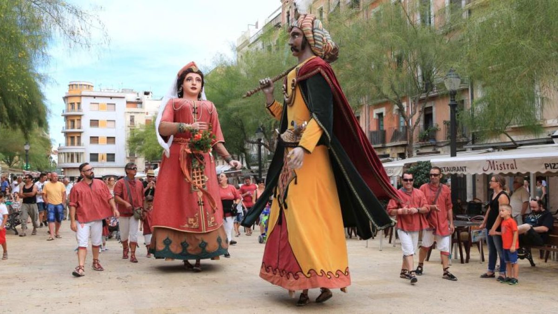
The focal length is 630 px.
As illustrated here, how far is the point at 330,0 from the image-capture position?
37.2m

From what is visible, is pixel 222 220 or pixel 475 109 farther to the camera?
pixel 475 109

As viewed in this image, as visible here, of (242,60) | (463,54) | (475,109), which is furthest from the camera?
(242,60)

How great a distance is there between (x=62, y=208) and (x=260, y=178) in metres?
9.91

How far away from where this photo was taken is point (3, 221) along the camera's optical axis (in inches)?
432

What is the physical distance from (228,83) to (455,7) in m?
15.2

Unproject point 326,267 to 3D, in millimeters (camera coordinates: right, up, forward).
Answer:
(473, -1108, 6305)

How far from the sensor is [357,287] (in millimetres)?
7895

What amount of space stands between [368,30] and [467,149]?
25.3 ft

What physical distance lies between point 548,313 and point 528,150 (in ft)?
28.1

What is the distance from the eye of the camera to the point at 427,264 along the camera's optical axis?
418 inches

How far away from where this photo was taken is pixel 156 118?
30.6 ft

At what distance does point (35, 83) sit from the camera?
19.6 m

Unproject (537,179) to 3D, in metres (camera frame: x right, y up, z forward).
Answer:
(8.42, -0.74, 20.52)

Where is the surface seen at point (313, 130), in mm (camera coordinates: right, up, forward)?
(343, 266, 6324)

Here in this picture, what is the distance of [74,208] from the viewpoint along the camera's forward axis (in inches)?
359

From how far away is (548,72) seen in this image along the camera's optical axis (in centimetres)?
1280

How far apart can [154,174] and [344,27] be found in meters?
14.9

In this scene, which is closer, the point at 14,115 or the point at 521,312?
the point at 521,312

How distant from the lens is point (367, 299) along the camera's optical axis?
7.02 meters

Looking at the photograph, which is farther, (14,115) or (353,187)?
(14,115)

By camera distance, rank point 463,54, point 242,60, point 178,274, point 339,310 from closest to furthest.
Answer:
point 339,310, point 178,274, point 463,54, point 242,60

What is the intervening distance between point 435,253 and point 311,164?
260 inches
